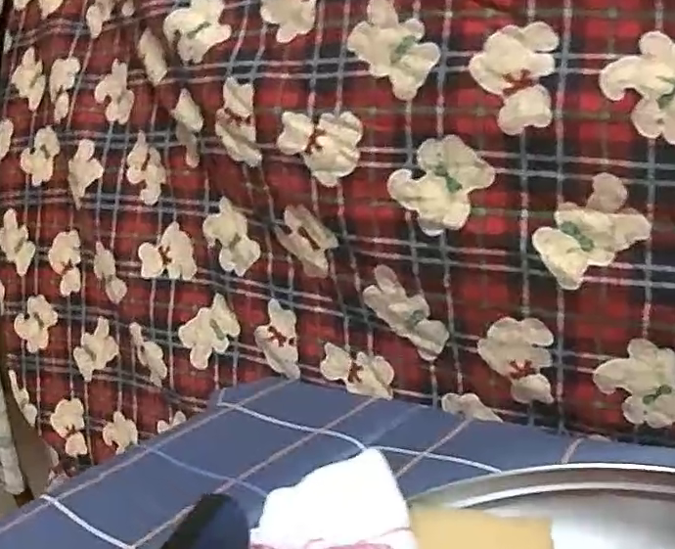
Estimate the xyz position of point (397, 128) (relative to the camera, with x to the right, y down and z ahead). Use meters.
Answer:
(0.040, -0.106, 0.425)

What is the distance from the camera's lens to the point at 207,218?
0.594m

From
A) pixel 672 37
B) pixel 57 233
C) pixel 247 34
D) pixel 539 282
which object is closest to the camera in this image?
pixel 672 37

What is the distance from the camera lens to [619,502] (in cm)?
24.5

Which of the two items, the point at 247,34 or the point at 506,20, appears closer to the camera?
the point at 506,20

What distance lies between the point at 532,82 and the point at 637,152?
3.25 inches

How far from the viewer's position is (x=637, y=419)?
0.382m

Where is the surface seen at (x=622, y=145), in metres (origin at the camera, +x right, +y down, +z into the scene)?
(0.174, -0.085, 0.339)

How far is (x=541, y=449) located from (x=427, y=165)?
21.9 cm

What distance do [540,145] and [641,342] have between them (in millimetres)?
150

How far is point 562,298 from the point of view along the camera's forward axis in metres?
0.384

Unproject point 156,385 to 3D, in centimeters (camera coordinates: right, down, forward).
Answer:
(-21.6, 12.2, 66.9)

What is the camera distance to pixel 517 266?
0.395m

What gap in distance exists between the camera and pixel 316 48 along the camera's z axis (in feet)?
1.481

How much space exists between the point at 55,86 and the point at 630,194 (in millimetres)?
657

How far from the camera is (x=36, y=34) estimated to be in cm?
68.7

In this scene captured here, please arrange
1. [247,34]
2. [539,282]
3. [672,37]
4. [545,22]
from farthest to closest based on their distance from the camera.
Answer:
[247,34] → [539,282] → [545,22] → [672,37]

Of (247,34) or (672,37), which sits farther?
(247,34)

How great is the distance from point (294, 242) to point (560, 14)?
28.4 cm

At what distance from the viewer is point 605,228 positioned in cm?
36.1

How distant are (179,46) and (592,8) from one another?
0.358 meters

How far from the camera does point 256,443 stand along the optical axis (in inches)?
16.82

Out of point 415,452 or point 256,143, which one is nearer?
point 415,452
